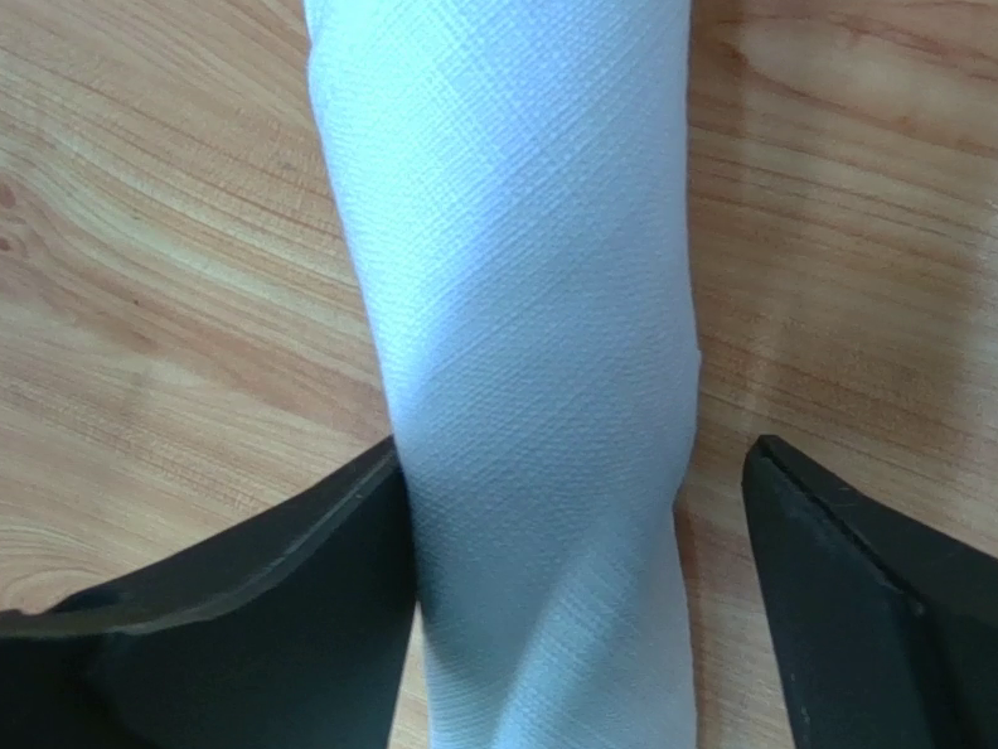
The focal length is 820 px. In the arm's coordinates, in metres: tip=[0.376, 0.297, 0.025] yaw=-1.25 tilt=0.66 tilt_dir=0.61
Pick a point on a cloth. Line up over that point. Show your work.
Cloth: at (493, 15)
Going straight down, the gripper lands at: (595, 451)
Gap right in the image ≈ -0.003 m
Gap up in the image ≈ 0.070 m
Image right, in the arm's axes = (cos(yaw), sin(yaw)) = (cos(-1.25), sin(-1.25)) = (0.315, -0.949)
Image up, in the arm's axes = (-sin(yaw), cos(yaw)) = (0.949, 0.315)
Move = gap right × image right + gap up × image up = -0.003 × (0.315, -0.949) + 0.070 × (0.949, 0.315) = (0.065, 0.025) m
New position = tip + move = (0.376, 0.297) + (0.065, 0.025) = (0.441, 0.322) m
Distance to move = √(0.065² + 0.025²) = 0.070 m
Already lined up (within 0.02 m)? 0.070 ≥ 0.02, so no
